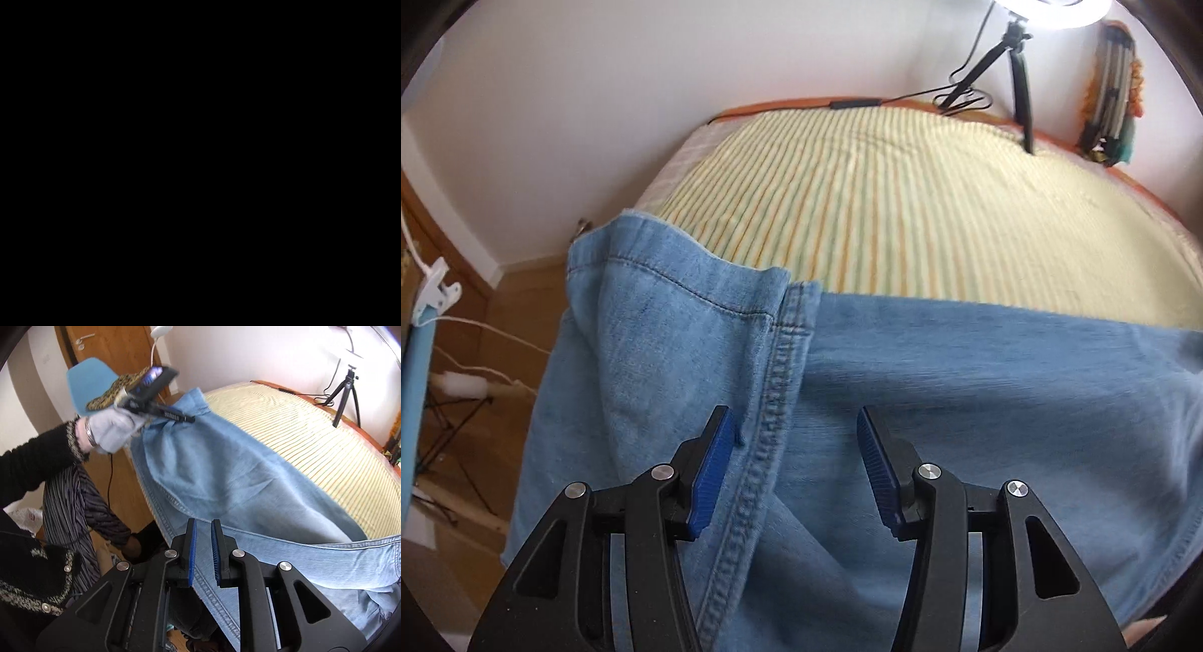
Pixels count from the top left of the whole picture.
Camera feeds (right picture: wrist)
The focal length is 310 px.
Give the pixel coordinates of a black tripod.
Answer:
[1020,74]

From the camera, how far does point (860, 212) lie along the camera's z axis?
21.6 centimetres

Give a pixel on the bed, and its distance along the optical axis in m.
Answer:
(902, 201), 0.225 m

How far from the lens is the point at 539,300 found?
2.259 feet

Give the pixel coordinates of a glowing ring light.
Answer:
(1051, 10)

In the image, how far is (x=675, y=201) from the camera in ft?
0.792

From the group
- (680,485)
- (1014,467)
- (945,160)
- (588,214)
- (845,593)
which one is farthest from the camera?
(588,214)

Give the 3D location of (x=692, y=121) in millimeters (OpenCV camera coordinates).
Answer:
(-166, -334, 382)

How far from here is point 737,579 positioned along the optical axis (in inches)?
3.67

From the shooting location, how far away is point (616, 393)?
5.19 inches

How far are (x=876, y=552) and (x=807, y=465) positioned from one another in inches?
2.04

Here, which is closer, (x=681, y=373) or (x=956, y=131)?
(x=681, y=373)

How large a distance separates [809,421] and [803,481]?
0.090 feet

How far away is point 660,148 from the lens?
0.426 metres

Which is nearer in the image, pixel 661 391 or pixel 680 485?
pixel 680 485

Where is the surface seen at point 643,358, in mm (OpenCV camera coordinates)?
(-76, 13, 140)

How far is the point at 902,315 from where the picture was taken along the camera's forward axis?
15.9cm

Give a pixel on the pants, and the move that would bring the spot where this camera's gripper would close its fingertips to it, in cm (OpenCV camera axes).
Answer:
(952, 401), offset (7.3, -0.3, 0.0)

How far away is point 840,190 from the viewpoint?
23.3 centimetres

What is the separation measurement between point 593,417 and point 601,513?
0.363 feet

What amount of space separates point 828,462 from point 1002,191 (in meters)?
0.304
